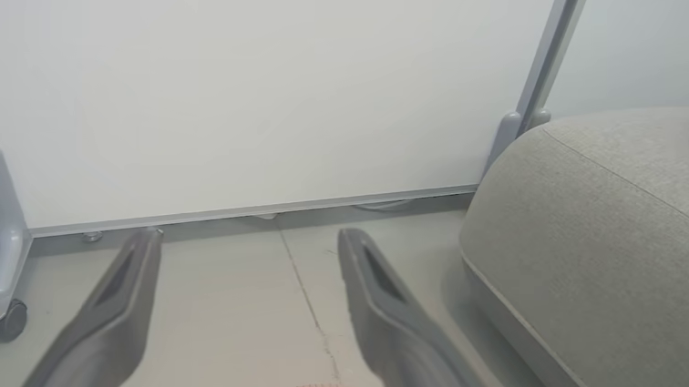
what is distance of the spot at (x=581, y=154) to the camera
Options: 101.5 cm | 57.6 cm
57.6 cm
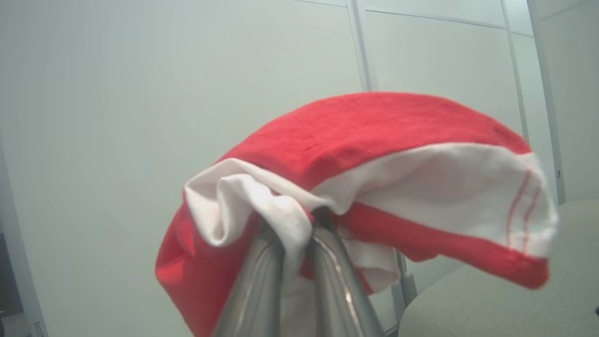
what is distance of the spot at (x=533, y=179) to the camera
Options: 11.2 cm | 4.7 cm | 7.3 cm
7.3 cm
